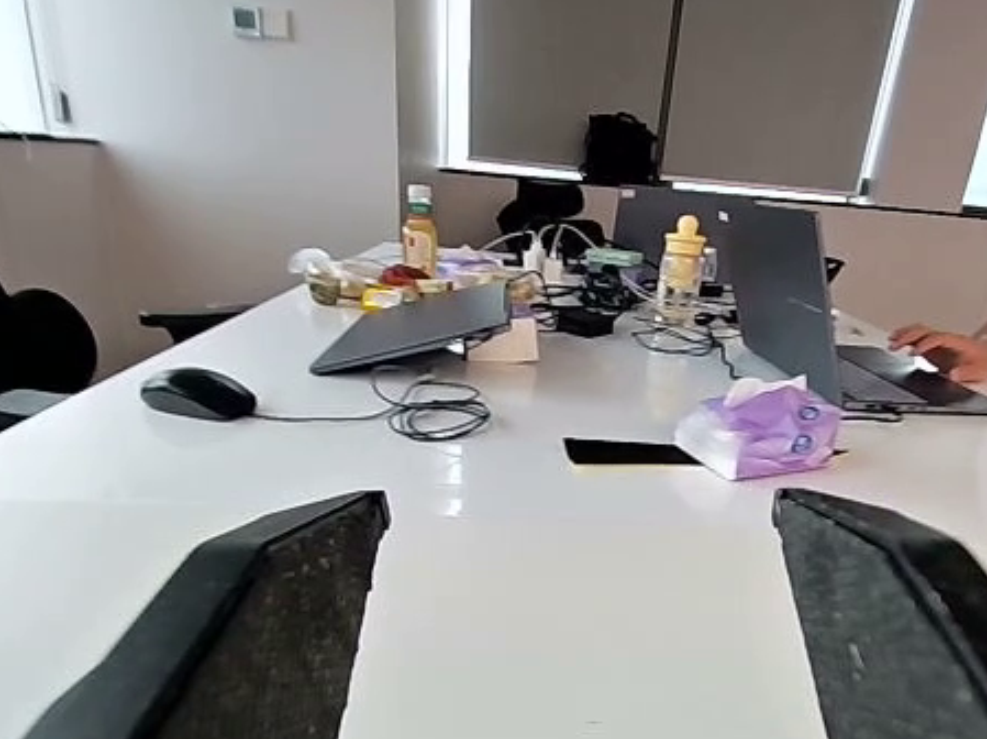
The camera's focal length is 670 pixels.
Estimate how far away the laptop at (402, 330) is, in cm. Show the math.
Real span ≈ 23.4 cm
Opposite edges: (326, 350), (509, 304)
Span in the image = √((509 - 326)² + (350 - 304)²) = 189 px
Distance from the camera = focal length × real span / span in the image = 670 × 23.4 / 189 = 83.0 cm
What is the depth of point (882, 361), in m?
1.011
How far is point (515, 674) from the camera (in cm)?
33.7
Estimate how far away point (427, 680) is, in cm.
32.6
